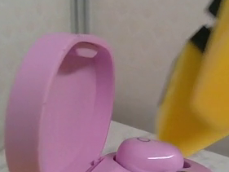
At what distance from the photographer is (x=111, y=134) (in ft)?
2.476

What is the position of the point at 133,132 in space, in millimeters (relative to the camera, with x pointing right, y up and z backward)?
(46, -113, -768)

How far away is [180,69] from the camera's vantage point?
0.541 ft

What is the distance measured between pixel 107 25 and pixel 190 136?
28.00 inches

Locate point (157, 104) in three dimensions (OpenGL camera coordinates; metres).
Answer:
(0.113, -0.049, -0.827)

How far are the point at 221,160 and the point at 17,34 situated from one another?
0.509 m

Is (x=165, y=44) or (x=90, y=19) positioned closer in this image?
(x=165, y=44)

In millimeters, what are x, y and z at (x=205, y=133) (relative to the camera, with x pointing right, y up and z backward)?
(44, -22, -149)

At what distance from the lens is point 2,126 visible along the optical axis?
2.368 feet

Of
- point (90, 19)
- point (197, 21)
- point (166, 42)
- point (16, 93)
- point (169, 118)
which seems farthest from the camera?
point (90, 19)

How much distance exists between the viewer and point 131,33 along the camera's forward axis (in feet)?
2.639

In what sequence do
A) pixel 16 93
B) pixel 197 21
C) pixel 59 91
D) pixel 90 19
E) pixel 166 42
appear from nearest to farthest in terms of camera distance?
pixel 16 93, pixel 59 91, pixel 197 21, pixel 166 42, pixel 90 19

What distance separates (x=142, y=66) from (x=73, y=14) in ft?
0.715

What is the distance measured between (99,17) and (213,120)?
76.8 cm

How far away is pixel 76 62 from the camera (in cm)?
9.4

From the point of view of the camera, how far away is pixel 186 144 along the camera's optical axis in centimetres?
14.8

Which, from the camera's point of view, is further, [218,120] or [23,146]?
[218,120]

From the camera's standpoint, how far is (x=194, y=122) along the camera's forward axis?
0.495ft

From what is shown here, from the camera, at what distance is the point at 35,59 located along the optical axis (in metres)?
0.068

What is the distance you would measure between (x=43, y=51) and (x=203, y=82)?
5.1 centimetres

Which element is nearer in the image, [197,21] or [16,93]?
[16,93]

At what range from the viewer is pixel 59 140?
0.090 metres

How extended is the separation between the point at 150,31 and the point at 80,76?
0.696 metres
